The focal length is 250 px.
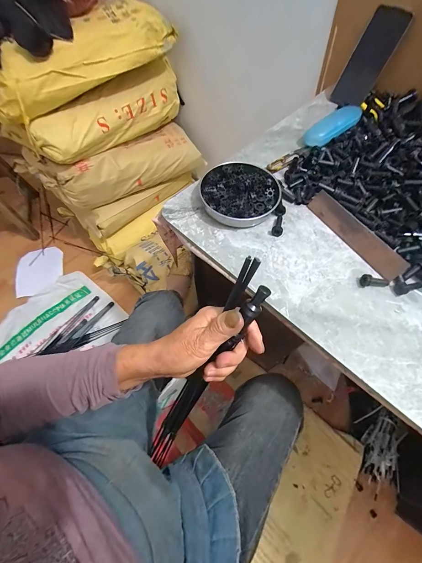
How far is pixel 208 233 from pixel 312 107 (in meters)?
0.490

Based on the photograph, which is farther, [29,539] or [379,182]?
[379,182]

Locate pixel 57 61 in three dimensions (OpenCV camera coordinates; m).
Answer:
(-0.464, -0.665, 0.767)

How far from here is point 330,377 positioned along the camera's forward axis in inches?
40.77

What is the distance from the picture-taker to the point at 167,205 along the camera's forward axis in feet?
1.532

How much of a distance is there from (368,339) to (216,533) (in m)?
0.347

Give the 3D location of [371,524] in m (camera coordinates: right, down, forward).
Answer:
(0.544, 0.826, 0.865)

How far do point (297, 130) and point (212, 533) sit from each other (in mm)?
745

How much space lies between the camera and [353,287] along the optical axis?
38.3cm

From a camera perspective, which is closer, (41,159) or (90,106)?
(90,106)

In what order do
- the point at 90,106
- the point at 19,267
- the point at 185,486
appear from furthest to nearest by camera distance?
the point at 19,267
the point at 90,106
the point at 185,486

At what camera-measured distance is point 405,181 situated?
1.438 ft

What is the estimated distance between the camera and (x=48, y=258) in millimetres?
1463

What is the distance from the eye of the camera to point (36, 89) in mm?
775

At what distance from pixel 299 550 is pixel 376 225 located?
41.32 inches

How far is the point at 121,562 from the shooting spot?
220 millimetres

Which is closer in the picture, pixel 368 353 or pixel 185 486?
pixel 368 353

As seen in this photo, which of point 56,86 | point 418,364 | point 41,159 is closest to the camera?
point 418,364

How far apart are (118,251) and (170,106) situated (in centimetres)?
68.4

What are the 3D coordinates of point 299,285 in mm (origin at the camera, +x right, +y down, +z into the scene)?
(134, 7, 384)

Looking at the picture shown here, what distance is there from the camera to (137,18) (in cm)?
81.4

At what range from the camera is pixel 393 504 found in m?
0.860

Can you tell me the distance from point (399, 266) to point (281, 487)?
913 mm
